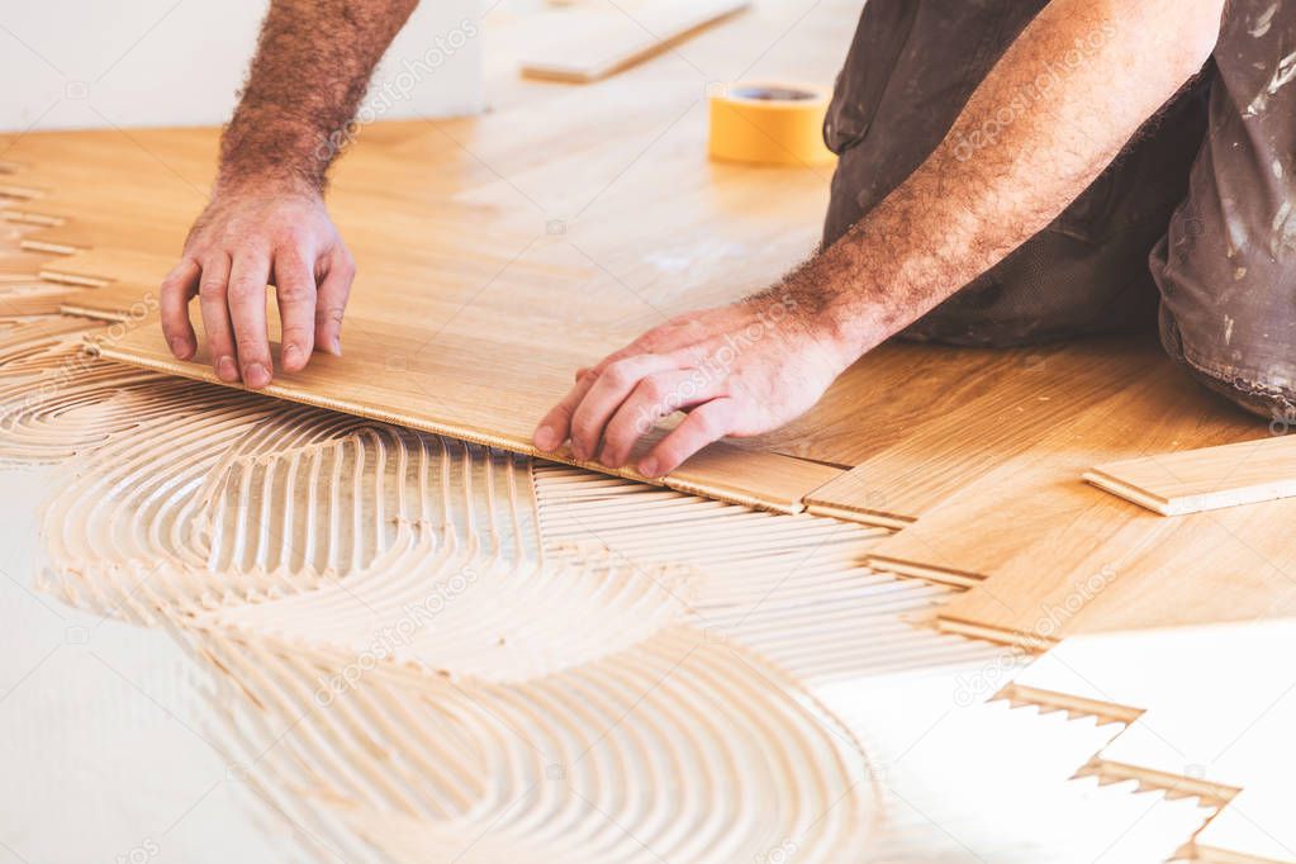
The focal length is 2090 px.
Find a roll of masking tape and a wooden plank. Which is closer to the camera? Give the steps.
Roll of masking tape: at (769, 124), depth ≈ 181.4 cm
Wooden plank: at (483, 402), depth ≈ 113.9 cm
Compare the depths: 113.9 < 181.4
Answer: wooden plank
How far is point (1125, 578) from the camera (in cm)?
99.4
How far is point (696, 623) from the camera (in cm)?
96.7
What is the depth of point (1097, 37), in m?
1.04
